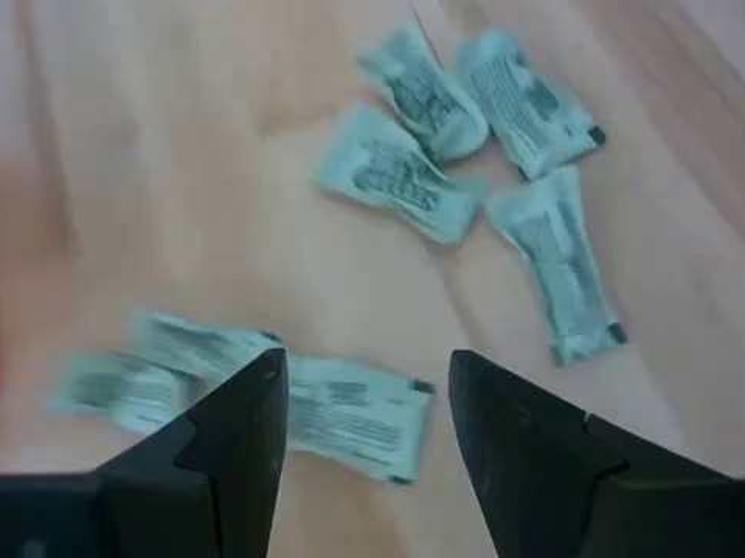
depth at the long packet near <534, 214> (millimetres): 167
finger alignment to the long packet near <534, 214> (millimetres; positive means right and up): (60, 20)
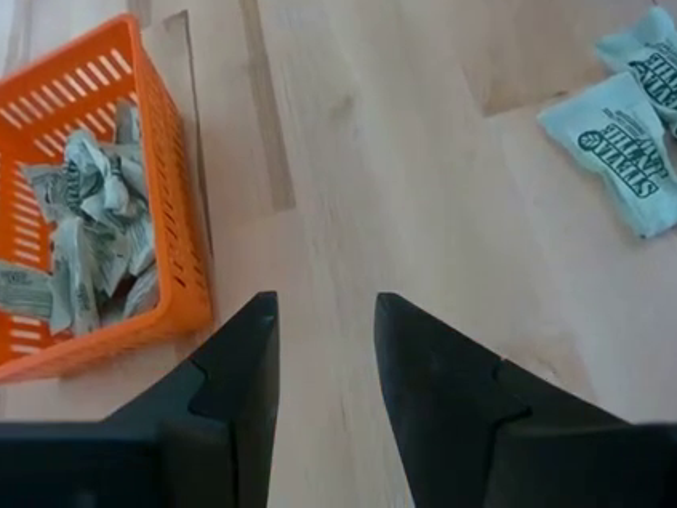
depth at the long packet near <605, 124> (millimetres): 193
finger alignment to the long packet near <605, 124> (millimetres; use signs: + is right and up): (111, 25)
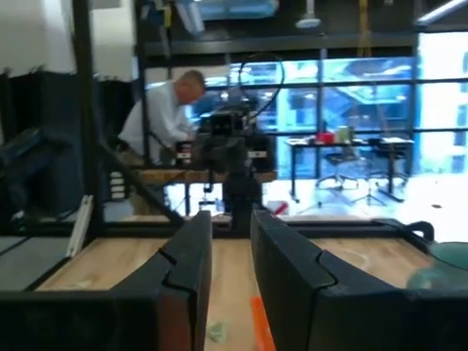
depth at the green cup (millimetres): 377
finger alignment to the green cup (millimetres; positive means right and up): (284, -185)
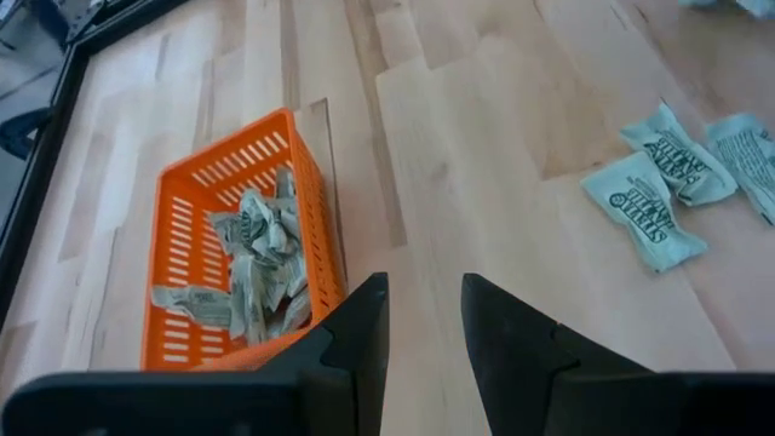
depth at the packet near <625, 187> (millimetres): 205
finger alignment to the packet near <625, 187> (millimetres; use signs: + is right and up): (113, 3)
